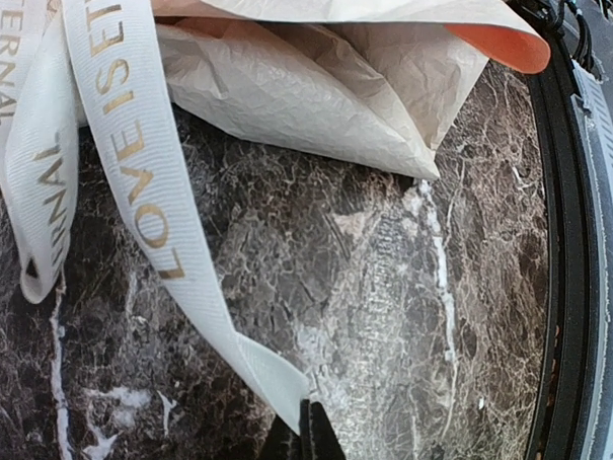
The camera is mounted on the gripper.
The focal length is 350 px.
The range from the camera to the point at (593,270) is 0.177m.
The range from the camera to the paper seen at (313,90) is 0.113m.
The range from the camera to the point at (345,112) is 0.120m.
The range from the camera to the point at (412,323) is 0.143m.
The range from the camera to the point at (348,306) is 0.140m.
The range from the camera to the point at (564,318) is 0.163m.
